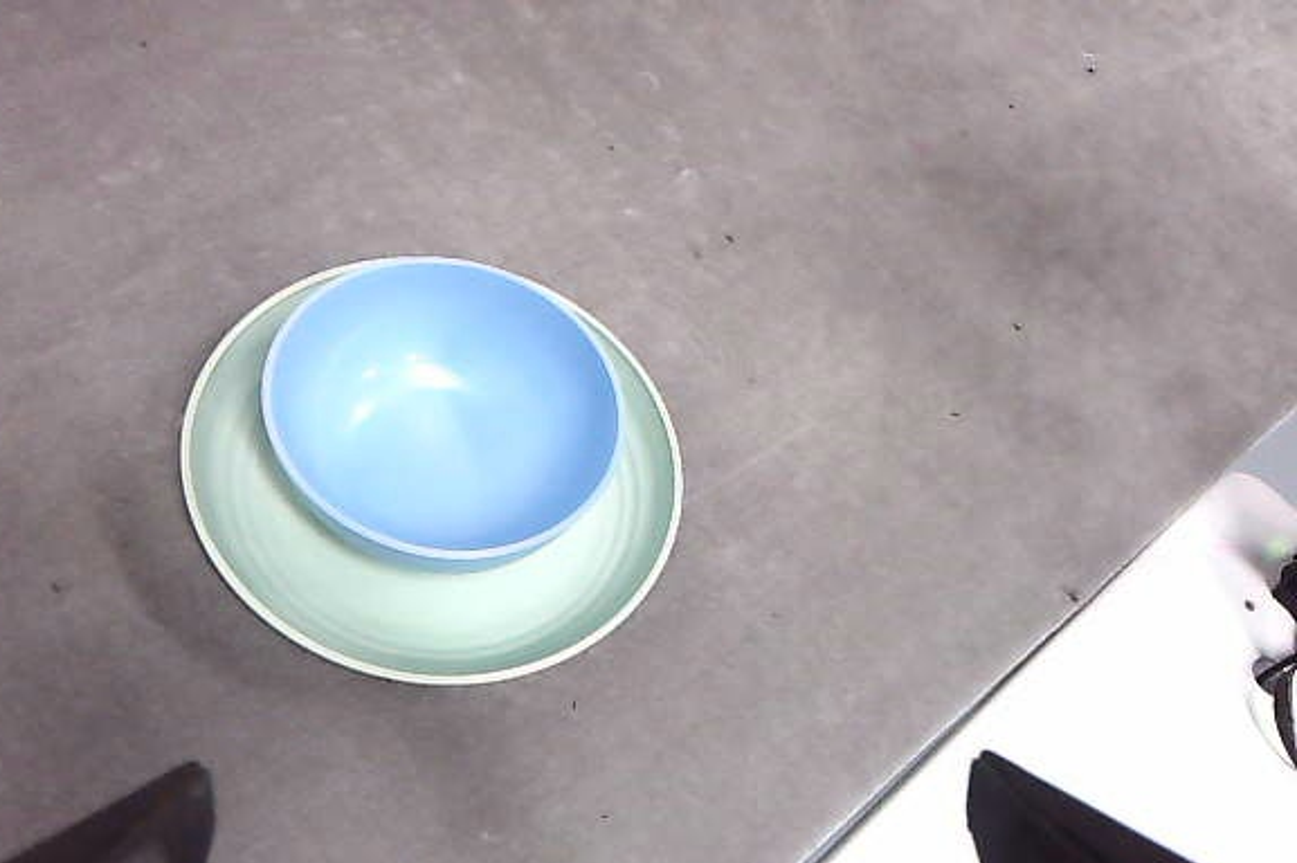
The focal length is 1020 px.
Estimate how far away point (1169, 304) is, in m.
0.598
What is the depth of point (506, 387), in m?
0.449
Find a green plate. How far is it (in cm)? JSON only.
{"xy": [405, 623], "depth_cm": 39.6}
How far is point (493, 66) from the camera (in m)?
0.560
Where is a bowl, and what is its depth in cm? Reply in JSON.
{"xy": [446, 410], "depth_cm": 44.3}
